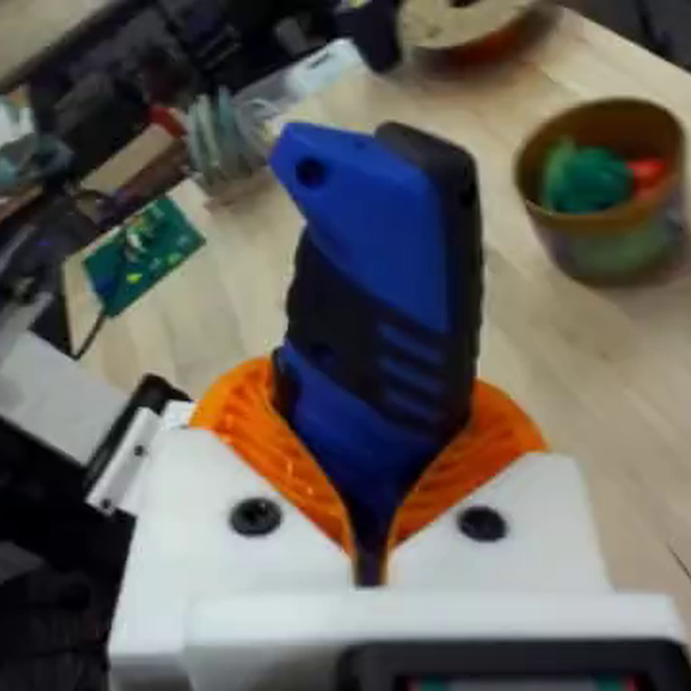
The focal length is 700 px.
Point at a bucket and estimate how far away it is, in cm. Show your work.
Position in the image: (613, 246)
Edge pixels: (599, 102), (599, 283)
Size in pixels = 283 − 102 = 181 px
True size ≈ 15.7 cm
Depth = focal length × true size / size in pixels = 700 × 15.7 / 181 = 60.7 cm
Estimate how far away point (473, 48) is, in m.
0.921
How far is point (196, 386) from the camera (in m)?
0.781
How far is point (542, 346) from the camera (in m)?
0.625
